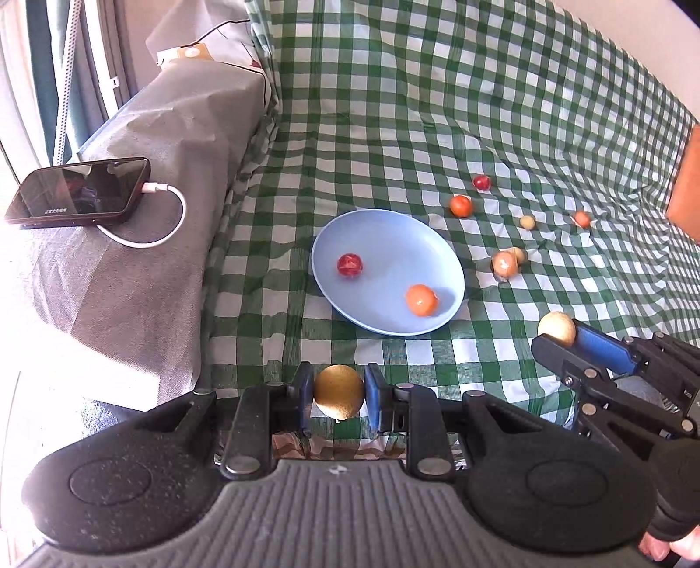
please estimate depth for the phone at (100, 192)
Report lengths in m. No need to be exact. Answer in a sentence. The phone at (100, 192) appears at a camera distance of 0.21 m.
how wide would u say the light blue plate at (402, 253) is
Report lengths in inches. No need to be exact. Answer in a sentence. Measured across, the light blue plate at (402, 253) comes to 8 in.
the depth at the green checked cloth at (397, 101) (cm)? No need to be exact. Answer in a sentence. Relative to the camera, the green checked cloth at (397, 101) sits at a depth of 59 cm.
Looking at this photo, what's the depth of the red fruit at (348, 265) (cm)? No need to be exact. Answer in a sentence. The red fruit at (348, 265) is at a depth of 39 cm.
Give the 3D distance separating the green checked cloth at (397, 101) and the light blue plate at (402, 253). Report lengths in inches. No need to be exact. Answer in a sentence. The segment joining the green checked cloth at (397, 101) and the light blue plate at (402, 253) has a length of 15 in.
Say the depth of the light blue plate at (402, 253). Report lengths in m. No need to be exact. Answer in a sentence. The light blue plate at (402, 253) has a depth from the camera of 0.44 m.
